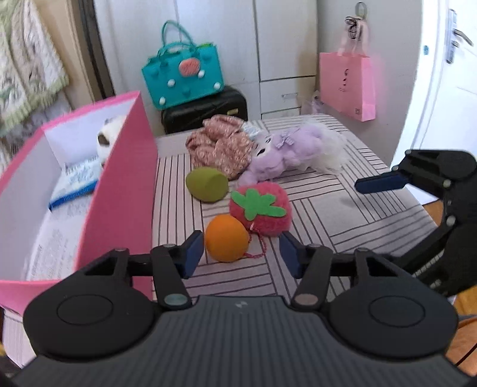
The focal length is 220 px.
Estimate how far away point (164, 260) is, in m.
0.09
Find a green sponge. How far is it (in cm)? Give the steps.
Position in the image: (207, 184)
Edges: (185, 184), (228, 184)
Span in pixels = 228 - 185 = 43 px
Real span ≈ 5.0 cm
Distance = focal length × real span / span in pixels = 220 × 5.0 / 43 = 25.6 cm
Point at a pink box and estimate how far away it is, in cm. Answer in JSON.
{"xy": [119, 190], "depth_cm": 16.5}
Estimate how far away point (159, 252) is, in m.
0.10
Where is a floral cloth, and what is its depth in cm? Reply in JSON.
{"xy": [221, 146], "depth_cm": 27.8}
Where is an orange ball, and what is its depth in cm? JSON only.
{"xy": [227, 242], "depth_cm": 19.2}
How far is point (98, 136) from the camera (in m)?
0.24
